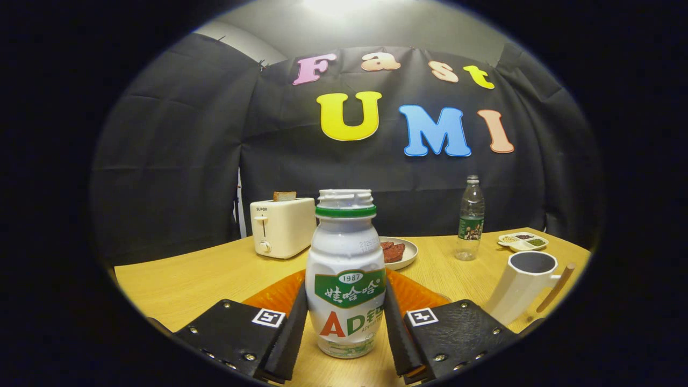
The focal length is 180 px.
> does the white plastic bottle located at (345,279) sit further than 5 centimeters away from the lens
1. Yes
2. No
1
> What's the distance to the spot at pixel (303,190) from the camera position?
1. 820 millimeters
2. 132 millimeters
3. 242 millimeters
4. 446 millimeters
1
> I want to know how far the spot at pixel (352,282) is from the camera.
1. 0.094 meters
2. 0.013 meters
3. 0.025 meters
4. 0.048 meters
1
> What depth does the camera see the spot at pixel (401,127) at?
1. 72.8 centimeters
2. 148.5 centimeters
1
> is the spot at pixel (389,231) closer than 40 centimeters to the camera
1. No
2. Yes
1
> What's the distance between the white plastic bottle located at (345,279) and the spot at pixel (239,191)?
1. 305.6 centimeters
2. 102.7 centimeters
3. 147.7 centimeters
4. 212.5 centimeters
2
